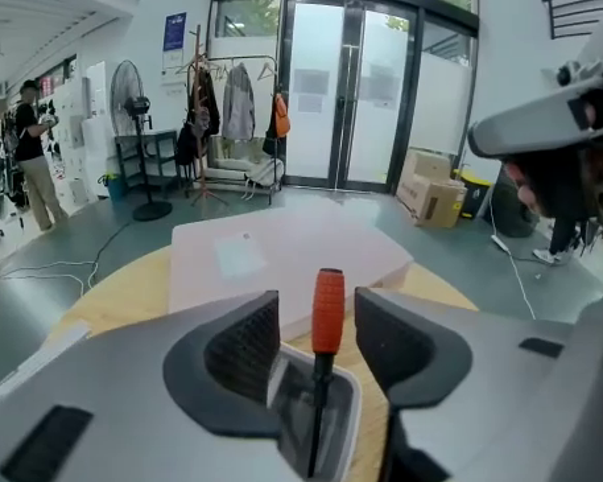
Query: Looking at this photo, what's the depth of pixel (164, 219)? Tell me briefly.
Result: Looking through the camera, pixel (164, 219) is about 5.5 feet away.
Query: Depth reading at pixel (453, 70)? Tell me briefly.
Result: The depth at pixel (453, 70) is 4.9 feet.
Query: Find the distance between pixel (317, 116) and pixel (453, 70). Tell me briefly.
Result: Pixel (317, 116) and pixel (453, 70) are 6.4 feet apart.
